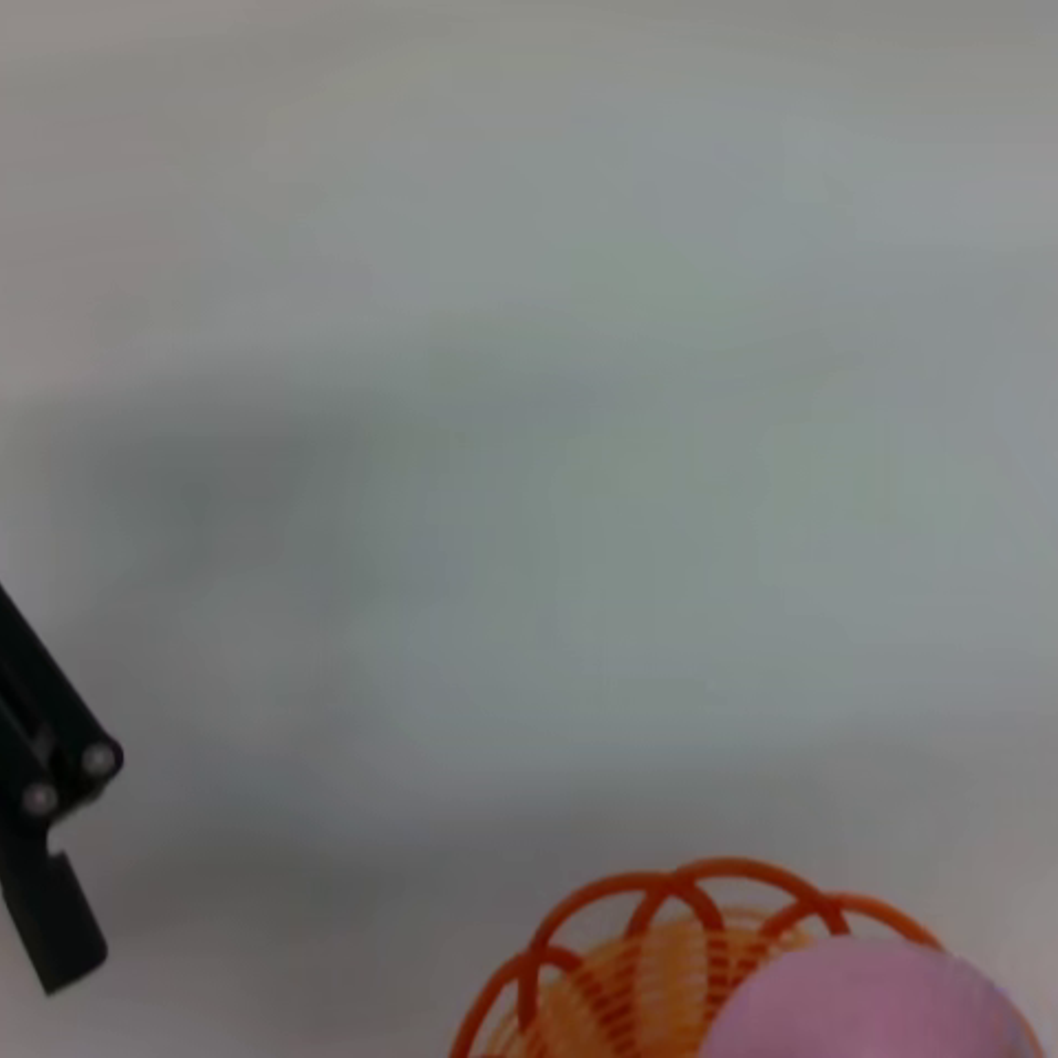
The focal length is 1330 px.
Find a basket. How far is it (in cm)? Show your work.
Position in the image: (642, 992)
Opposite edges: (479, 997), (911, 921)
Apparent size = sqrt((911 - 479)**2 + (997 - 921)**2) = 439 px
Real size ~ 8.2 cm
Depth = focal length * real size / apparent size = 1330 * 8.2 / 439 = 24.8 cm
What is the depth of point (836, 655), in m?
0.34
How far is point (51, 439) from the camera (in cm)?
37.4
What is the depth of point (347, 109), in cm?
46.2
